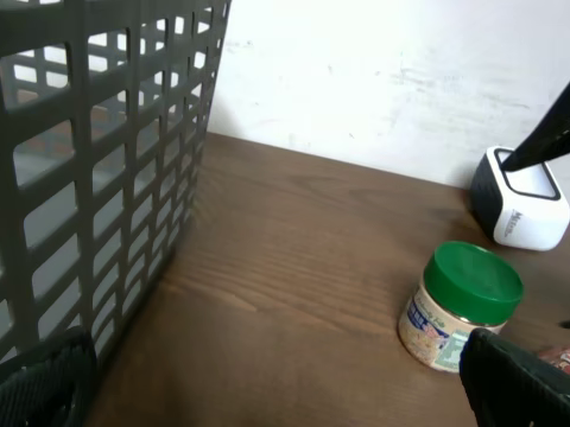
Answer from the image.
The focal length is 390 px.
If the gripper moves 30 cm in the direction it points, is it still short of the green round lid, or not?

Nope.

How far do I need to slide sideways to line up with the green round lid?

13.7 cm right.

